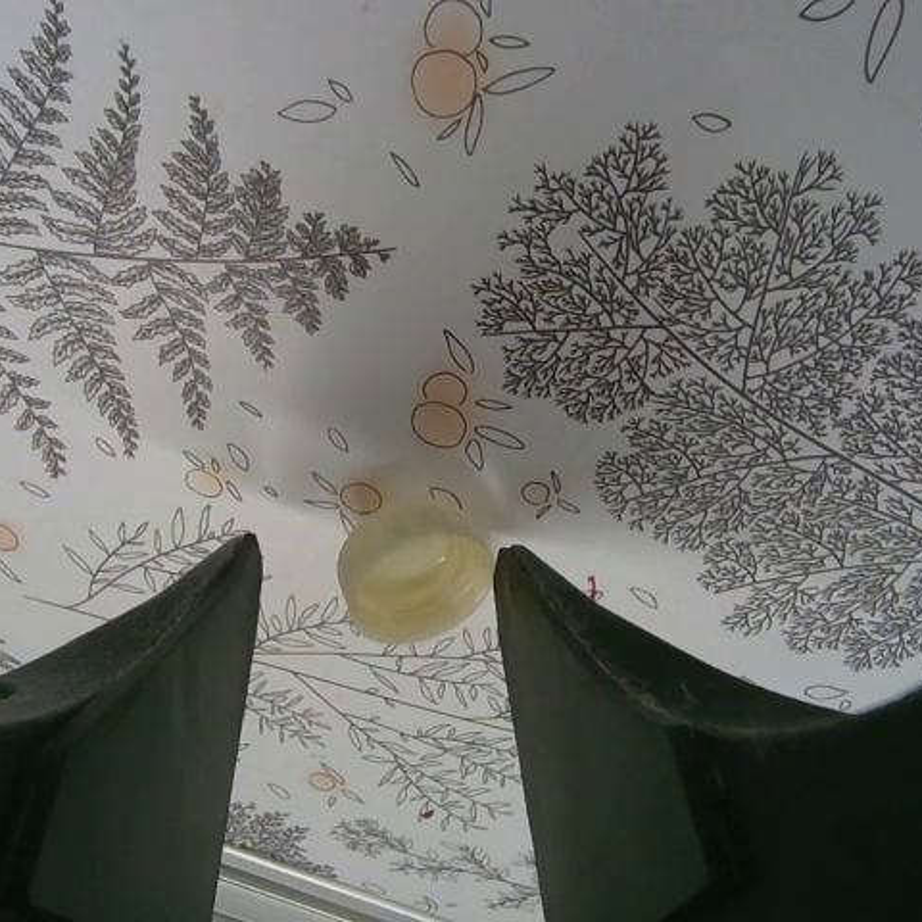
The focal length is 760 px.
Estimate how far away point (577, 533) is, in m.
0.155
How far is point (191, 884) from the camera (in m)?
0.096
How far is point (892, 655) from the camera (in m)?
0.161
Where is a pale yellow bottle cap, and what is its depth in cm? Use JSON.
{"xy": [415, 569], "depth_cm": 15.1}
